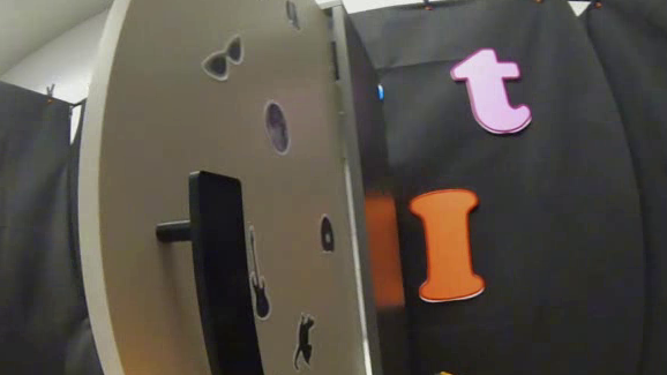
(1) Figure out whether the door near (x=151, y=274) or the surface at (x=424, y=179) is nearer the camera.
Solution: The door near (x=151, y=274).
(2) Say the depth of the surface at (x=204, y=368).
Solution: Roughly 12.6 centimetres.
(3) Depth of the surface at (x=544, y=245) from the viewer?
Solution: Roughly 61.3 centimetres.
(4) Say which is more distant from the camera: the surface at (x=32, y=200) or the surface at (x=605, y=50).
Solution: The surface at (x=32, y=200).
